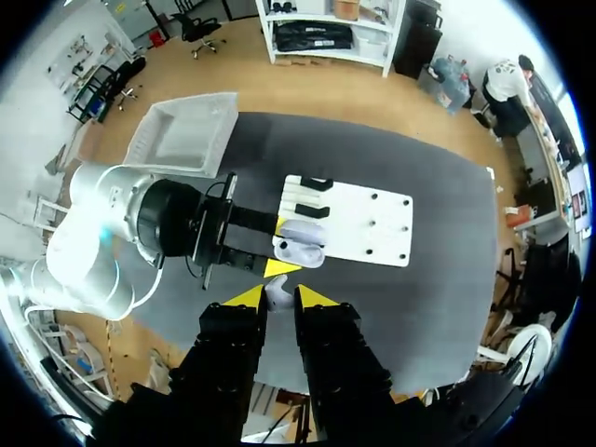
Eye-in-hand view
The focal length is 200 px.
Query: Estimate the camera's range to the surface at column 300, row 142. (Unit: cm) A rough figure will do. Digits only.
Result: 46
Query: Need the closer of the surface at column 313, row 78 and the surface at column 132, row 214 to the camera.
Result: surface at column 132, row 214
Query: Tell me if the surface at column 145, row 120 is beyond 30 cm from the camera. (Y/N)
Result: Y
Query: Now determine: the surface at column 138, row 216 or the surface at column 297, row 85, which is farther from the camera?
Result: surface at column 297, row 85
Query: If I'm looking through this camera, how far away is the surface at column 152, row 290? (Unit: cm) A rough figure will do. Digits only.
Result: 35
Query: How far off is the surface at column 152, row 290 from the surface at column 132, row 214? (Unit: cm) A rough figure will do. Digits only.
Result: 28
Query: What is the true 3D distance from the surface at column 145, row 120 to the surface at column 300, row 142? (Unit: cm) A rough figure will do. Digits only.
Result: 51
